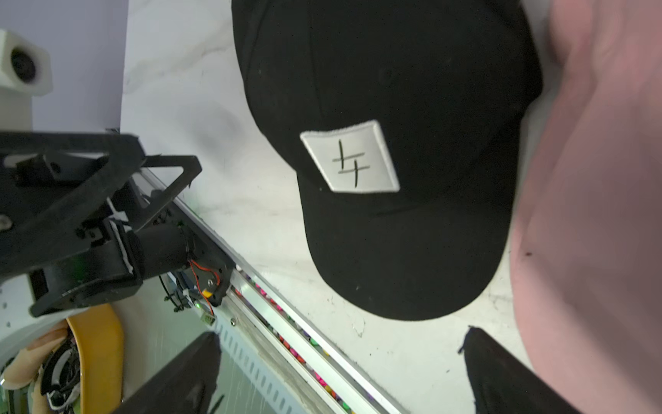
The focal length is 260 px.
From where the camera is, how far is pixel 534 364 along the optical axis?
5.47 inches

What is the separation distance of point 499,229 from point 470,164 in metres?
0.04

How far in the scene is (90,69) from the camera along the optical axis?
45.4 centimetres

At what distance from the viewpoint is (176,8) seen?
0.34 m

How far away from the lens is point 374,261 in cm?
21.5

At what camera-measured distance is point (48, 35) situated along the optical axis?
1.317 ft

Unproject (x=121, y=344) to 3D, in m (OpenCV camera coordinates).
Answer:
(-0.433, 0.265, 0.560)

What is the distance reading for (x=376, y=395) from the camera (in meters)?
0.24

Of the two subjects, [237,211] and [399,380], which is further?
[237,211]

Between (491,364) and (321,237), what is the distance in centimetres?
17.4

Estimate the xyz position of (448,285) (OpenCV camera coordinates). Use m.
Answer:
(0.086, 0.053, 0.187)

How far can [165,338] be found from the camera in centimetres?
46.4

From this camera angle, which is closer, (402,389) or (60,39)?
(402,389)

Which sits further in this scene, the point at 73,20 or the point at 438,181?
the point at 73,20

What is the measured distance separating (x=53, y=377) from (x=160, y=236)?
492 mm

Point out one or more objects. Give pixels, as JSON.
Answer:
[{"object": "white tag", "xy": [349, 156]}]

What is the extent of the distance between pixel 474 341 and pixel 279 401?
0.991 feet

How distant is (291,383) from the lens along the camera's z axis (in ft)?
0.98
